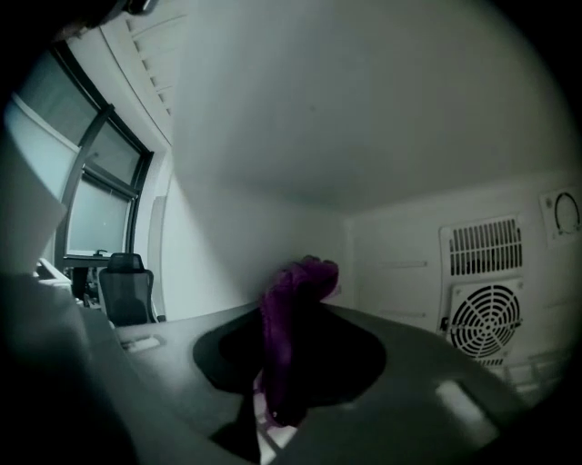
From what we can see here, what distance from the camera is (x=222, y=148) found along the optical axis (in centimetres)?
6.1

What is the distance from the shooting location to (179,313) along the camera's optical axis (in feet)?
0.22

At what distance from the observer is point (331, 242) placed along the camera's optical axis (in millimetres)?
166

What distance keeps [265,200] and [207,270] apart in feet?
0.24

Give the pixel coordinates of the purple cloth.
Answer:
(284, 350)

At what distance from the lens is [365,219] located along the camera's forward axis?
6.70 inches

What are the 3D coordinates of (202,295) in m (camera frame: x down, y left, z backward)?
(0.042, 0.061, -0.079)

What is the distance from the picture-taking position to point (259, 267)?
0.11 m

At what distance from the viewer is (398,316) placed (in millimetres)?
125

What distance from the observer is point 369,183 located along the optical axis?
10.0cm

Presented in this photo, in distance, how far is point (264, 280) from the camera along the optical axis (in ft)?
0.36

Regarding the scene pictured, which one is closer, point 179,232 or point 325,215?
point 179,232

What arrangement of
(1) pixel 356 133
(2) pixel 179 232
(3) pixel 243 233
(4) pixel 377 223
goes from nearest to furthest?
(1) pixel 356 133 < (2) pixel 179 232 < (3) pixel 243 233 < (4) pixel 377 223

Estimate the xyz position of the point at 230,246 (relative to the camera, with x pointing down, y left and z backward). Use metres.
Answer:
(0.010, 0.045, -0.095)

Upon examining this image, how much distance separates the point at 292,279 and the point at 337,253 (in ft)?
0.33

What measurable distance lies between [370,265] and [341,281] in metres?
0.04

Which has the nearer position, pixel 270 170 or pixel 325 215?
pixel 270 170
